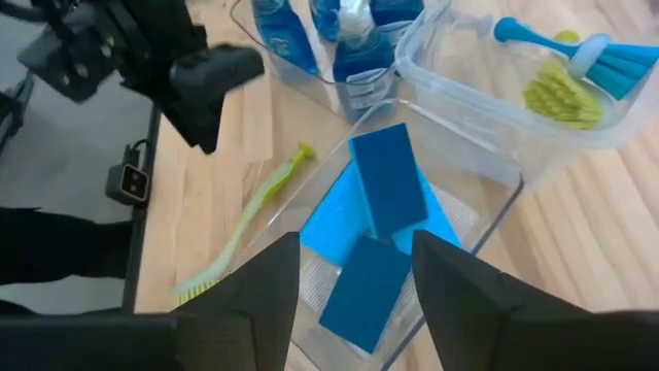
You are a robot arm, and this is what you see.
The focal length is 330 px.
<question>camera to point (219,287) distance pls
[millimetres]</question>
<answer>68</answer>
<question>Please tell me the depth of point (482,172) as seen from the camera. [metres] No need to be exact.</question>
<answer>0.39</answer>
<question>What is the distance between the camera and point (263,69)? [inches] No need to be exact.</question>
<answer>9</answer>
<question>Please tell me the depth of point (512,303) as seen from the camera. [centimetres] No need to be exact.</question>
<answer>6</answer>
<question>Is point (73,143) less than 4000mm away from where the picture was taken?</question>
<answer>Yes.</answer>
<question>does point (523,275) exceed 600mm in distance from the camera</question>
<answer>No.</answer>
